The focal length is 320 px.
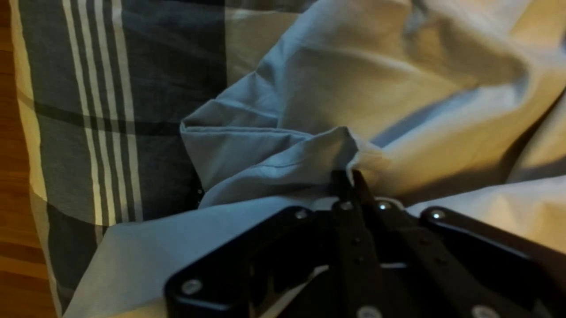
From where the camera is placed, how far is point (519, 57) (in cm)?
15.9

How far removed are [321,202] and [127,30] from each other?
15.5 cm

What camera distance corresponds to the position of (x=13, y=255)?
3.670ft

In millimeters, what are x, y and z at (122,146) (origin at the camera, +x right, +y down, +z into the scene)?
(-111, -9, 221)

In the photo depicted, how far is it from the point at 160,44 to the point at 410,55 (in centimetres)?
14.5

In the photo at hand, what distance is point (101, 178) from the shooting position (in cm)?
23.2

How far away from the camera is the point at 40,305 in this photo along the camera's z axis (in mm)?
1173

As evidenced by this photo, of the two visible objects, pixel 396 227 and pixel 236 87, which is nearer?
pixel 396 227

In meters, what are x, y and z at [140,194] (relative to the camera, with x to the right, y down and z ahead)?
(-0.103, 0.025, 0.231)

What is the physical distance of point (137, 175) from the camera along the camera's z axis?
226mm

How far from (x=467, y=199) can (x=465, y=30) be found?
0.276 feet

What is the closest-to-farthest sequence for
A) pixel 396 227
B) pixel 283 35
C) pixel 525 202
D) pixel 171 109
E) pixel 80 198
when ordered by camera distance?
pixel 396 227 < pixel 525 202 < pixel 283 35 < pixel 171 109 < pixel 80 198

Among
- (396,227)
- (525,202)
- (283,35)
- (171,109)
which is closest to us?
(396,227)

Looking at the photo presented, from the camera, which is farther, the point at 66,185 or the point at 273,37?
the point at 66,185

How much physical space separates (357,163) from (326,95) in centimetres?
4.7

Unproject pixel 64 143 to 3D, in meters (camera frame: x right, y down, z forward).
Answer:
(-0.158, -0.012, 0.232)

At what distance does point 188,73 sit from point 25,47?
11.6cm

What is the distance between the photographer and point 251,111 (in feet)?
0.633

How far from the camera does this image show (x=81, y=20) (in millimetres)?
198

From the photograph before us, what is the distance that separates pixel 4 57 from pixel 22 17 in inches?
36.20

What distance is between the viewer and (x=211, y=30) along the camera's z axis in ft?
0.633

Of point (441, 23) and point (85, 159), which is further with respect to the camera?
point (85, 159)

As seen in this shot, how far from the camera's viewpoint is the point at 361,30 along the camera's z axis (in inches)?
6.68
